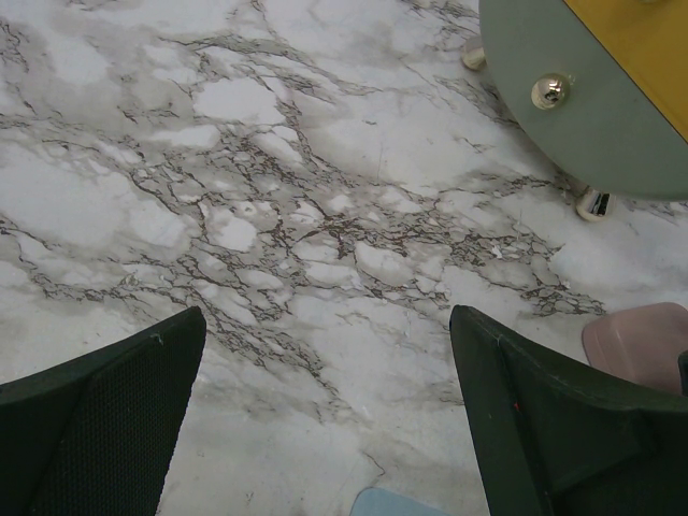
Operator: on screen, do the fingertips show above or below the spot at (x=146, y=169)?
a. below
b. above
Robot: a. below
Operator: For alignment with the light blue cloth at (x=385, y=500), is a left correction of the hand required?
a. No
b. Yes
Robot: a. No
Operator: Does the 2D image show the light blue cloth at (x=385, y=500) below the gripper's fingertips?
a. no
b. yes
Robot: b. yes
